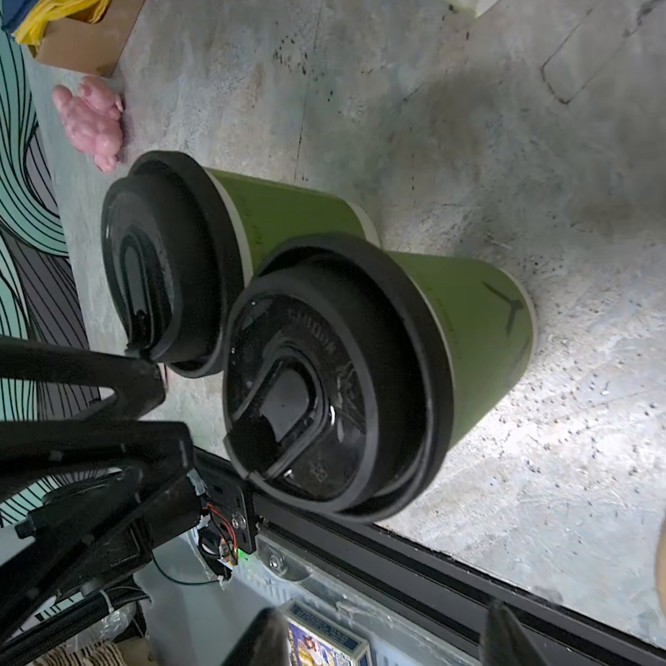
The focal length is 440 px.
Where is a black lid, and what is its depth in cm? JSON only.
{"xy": [338, 441], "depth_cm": 12.7}
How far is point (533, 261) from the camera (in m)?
0.199
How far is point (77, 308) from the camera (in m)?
0.641
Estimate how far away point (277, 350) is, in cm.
13.4
